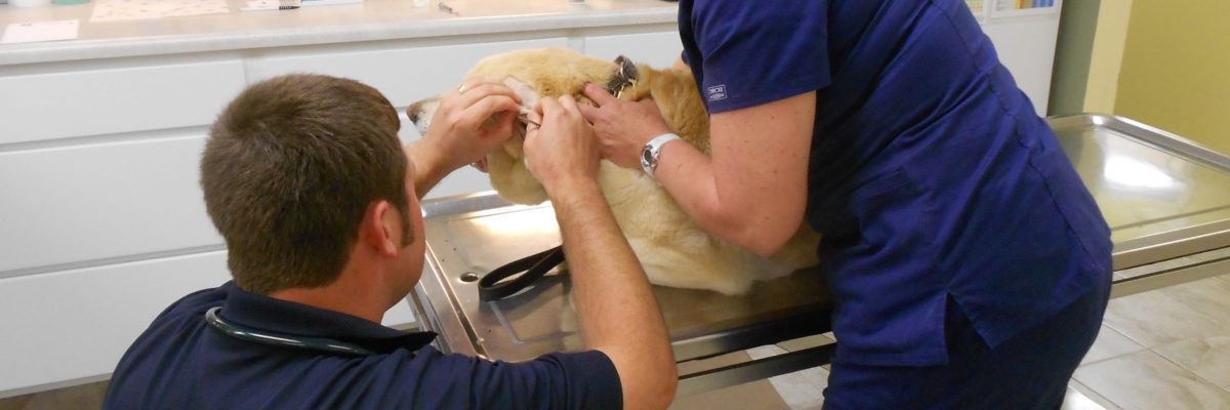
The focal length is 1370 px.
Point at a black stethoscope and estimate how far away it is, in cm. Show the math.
Position in the image: (282, 337)
Endpoints: (205, 322), (374, 354)
Size in the image = sqrt((374 - 205)**2 + (354 - 322)**2) = 172 px
True size ~ 16.5 cm
Depth = focal length * true size / size in the image = 1370 * 16.5 / 172 = 131.4 cm
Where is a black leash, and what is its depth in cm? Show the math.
Position in the image: (517, 268)
Endpoints: (479, 294), (562, 251)
Size in the image = sqrt((562 - 479)**2 + (294 - 251)**2) = 93 px
True size ~ 11.7 cm
Depth = focal length * true size / size in the image = 1370 * 11.7 / 93 = 172.4 cm
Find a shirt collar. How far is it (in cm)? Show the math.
Position in the image: (315, 323)
Endpoints: (223, 303), (425, 344)
Size in the image = sqrt((425 - 223)**2 + (344 - 303)**2) = 206 px
True size ~ 20.0 cm
Depth = focal length * true size / size in the image = 1370 * 20.0 / 206 = 133.0 cm
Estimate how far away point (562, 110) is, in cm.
158.7
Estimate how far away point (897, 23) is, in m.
1.407
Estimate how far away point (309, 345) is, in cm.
131.3
